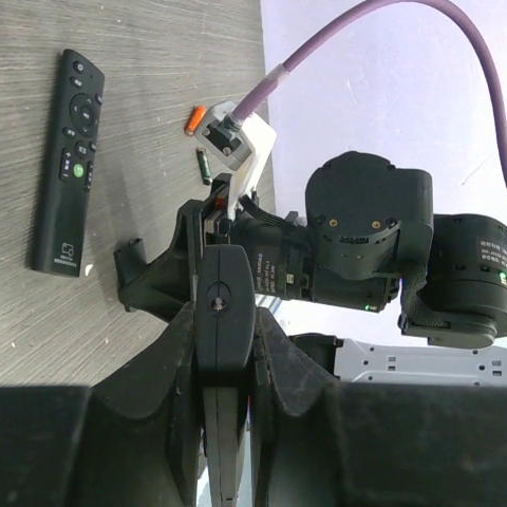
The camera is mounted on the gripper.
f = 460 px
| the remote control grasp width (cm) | 3 |
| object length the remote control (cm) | 15 |
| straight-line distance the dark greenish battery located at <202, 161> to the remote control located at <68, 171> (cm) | 24 |
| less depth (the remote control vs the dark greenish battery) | remote control |
